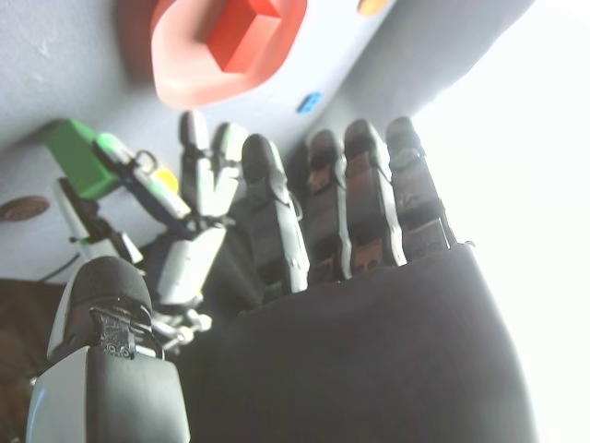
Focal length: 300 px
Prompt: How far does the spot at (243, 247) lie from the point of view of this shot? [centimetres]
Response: roughly 86.9 centimetres

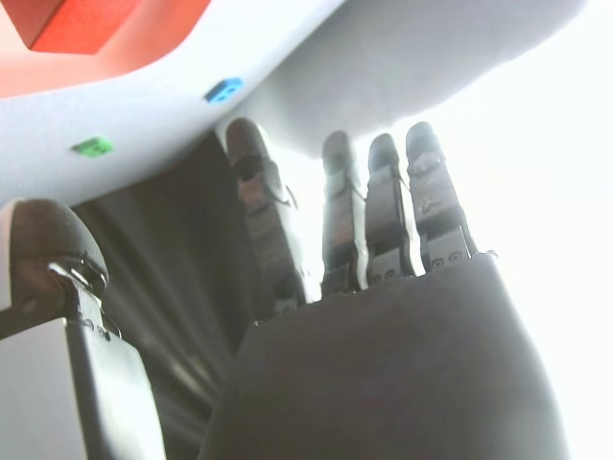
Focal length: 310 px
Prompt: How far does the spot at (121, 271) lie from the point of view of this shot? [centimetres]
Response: roughly 67.1 centimetres

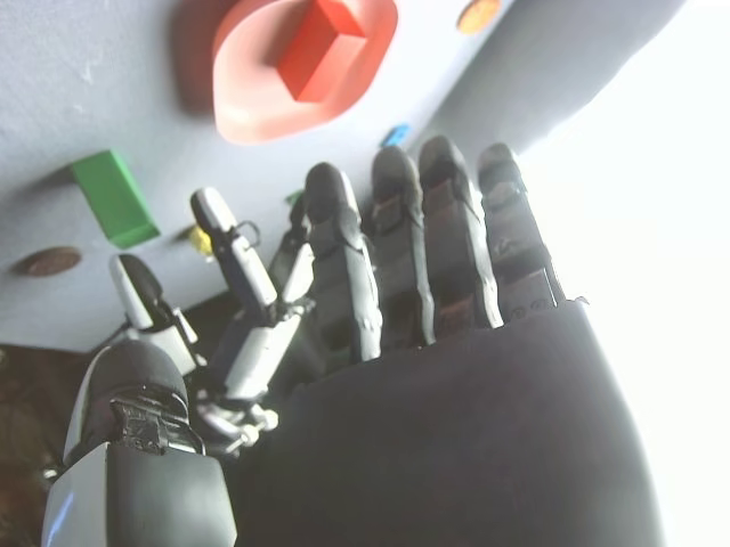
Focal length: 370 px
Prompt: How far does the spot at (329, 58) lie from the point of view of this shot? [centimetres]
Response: roughly 24.1 centimetres

